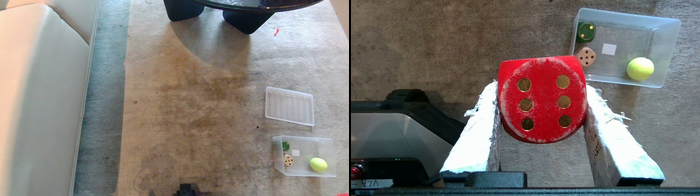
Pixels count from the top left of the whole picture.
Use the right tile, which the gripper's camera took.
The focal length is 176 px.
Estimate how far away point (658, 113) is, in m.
0.581
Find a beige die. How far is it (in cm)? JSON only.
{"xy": [586, 56], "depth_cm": 48.5}
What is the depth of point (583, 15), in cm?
46.2
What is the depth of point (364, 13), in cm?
50.6
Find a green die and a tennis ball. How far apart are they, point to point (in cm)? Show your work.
Green die: pixel (586, 31), depth ≈ 47.0 cm
Tennis ball: pixel (640, 68), depth ≈ 48.7 cm
Offset in the image plane ≈ 18.5 cm
Depth offset = 48.7 - 47.0 = 1.7 cm
Straight-line distance = sqrt(offset in the image plane^2 + depth offset^2) = sqrt(18.5^2 + 1.7^2) = 18.6 cm
